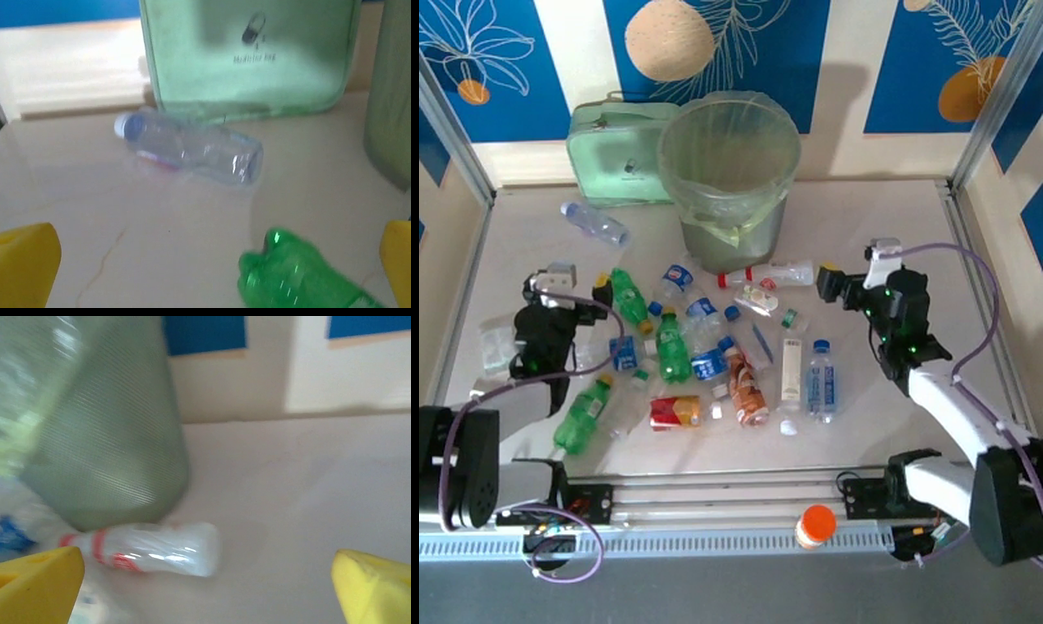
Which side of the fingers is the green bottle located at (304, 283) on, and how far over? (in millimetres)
right: 52
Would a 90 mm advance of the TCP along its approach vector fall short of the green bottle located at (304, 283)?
nope
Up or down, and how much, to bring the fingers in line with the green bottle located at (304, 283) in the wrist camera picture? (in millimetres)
down: 100
